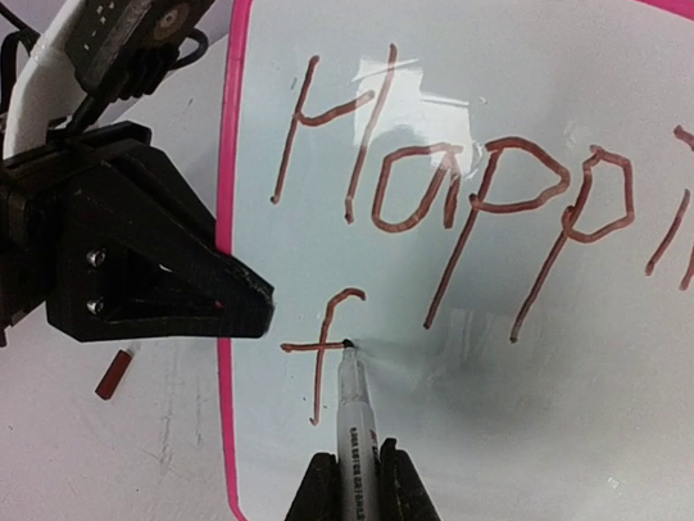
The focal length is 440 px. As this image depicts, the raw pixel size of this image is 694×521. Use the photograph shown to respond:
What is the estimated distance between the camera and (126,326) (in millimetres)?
145

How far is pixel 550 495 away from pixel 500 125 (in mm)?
137

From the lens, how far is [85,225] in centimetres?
12.5

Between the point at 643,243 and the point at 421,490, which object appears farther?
the point at 643,243

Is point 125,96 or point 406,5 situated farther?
point 125,96

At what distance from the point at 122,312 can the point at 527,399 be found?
0.470 ft

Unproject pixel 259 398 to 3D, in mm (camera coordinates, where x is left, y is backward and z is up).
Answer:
(35, -170, -56)

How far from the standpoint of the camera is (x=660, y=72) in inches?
3.34

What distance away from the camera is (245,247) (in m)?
0.145

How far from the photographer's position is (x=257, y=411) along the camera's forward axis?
0.174 meters

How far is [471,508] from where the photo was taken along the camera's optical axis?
0.157 m

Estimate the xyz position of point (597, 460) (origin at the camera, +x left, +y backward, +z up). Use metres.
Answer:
(-0.089, -0.130, -0.072)

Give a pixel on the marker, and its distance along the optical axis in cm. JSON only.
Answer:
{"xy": [352, 416], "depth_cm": 10.2}

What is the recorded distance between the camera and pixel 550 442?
0.439 ft

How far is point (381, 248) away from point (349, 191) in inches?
0.75

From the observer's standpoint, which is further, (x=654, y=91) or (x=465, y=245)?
(x=465, y=245)

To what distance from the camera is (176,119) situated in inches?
19.57

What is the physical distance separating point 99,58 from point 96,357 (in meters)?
0.287
